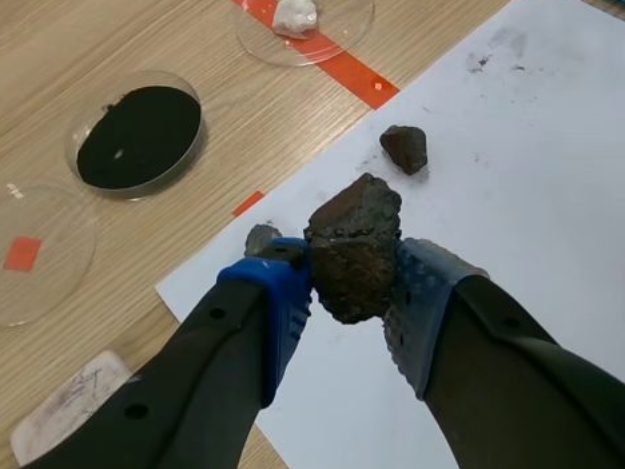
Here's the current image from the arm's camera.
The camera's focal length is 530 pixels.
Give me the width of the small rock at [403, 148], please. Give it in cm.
Around 2.7cm
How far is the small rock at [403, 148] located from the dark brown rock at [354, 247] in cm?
Around 15.1cm
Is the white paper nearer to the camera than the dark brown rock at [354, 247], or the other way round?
The dark brown rock
